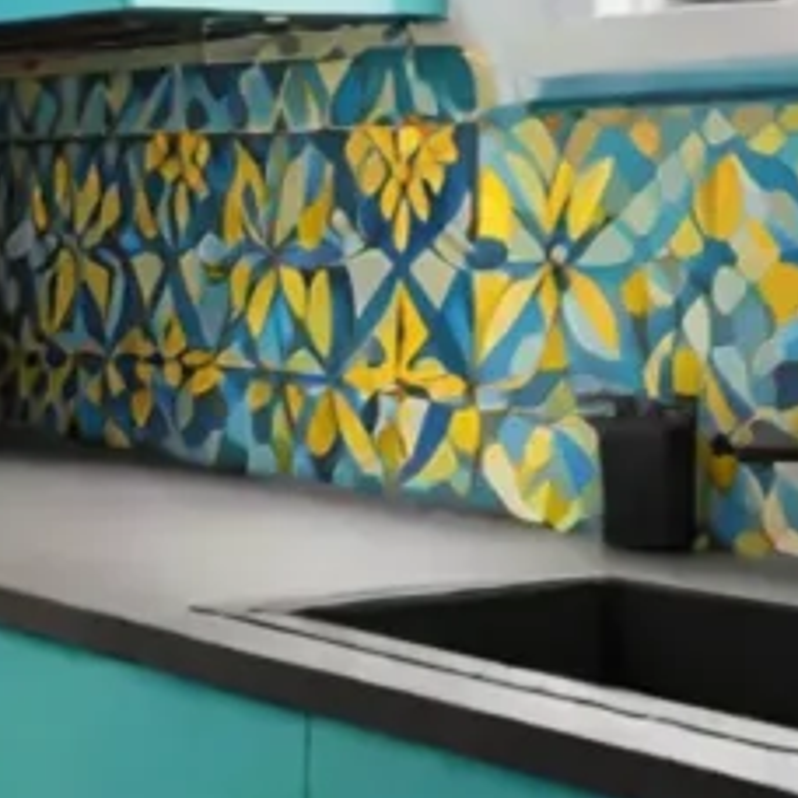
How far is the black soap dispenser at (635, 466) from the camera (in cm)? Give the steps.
Endpoints: (642, 396), (642, 556)
Actual size ≈ 13.8 cm
Apparent size = 556 − 396 = 160 px
Focal length ≈ 2630 px
Depth = focal length × actual size / apparent size = 2630 × 13.8 / 160 = 226.8 cm
